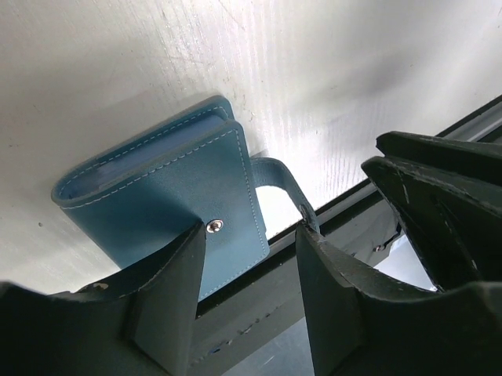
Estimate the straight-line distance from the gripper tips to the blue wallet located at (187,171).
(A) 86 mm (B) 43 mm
(B) 43 mm

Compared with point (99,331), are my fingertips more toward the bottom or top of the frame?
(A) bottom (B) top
(B) top

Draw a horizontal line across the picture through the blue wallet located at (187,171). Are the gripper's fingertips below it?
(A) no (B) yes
(B) yes

